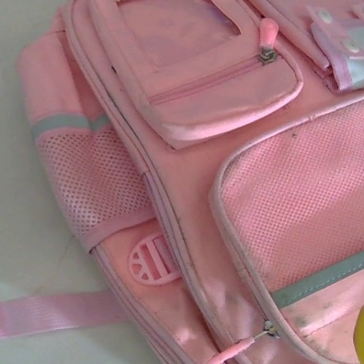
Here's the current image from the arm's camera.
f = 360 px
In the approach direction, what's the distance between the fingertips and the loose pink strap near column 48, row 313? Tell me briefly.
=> Close to 5.0 in.
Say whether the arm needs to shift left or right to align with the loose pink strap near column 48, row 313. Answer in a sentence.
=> The answer is left.
